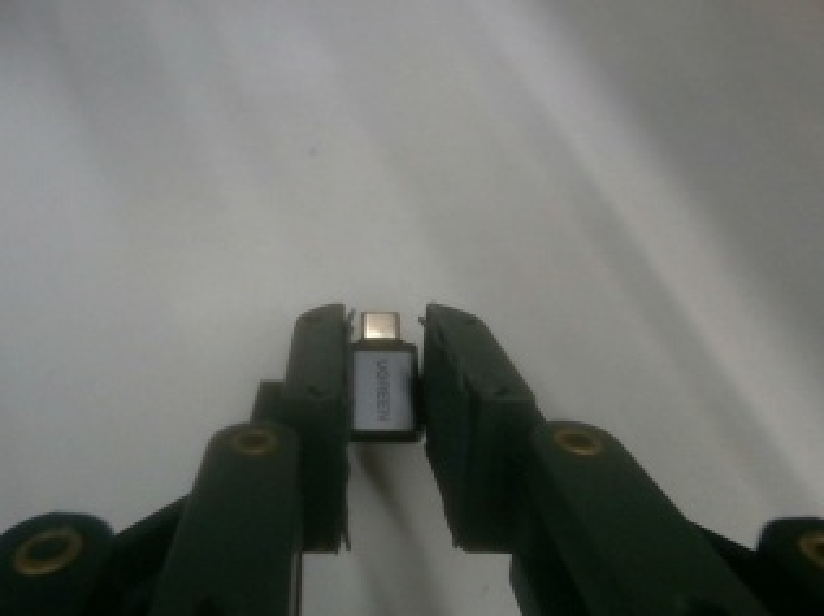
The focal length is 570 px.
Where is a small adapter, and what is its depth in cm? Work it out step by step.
Pixel: (383, 357)
Endpoints: (386, 313), (386, 440)
Apparent span = 440 − 313 = 127 px
Actual span ≈ 2.1 cm
Distance from the camera = focal length × actual span ÷ apparent span = 570 × 2.1 ÷ 127 = 9.4 cm
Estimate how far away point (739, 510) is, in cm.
11.9
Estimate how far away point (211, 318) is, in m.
0.13
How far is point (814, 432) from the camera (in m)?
0.12
